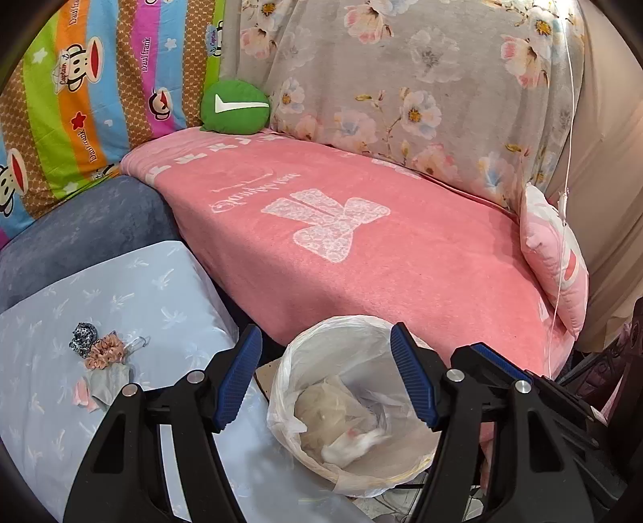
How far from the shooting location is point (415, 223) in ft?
1.870

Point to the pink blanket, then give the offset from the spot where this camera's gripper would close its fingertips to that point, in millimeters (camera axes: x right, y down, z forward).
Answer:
(362, 250), offset (66, -59, 330)

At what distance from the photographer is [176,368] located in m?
0.266

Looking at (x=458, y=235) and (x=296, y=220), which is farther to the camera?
(x=458, y=235)

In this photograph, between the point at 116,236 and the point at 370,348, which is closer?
the point at 370,348

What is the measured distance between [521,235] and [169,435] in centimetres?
81.7

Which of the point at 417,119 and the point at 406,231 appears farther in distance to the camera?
the point at 417,119

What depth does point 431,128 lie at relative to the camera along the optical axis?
0.725m

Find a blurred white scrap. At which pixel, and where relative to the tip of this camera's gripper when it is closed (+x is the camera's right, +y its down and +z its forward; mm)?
(354,441), offset (47, 277, 219)

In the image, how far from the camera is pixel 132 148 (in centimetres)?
72.0

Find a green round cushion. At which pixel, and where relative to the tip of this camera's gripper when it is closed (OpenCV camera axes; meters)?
(235,107), offset (-0.431, -0.768, 0.808)

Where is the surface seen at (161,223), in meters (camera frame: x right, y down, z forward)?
(-0.530, -0.126, 0.656)

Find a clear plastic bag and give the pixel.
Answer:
(281, 386)

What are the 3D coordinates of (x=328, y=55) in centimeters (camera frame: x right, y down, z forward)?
(0.5, -81.7, 71.9)

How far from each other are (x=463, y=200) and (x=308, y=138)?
740 millimetres

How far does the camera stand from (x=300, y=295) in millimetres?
431

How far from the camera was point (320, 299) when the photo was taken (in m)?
0.412

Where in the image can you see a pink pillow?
(555, 262)

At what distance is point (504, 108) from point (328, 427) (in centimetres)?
99.6

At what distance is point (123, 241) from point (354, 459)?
792mm

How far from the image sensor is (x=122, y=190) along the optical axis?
2.016ft

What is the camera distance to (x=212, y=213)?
491 mm
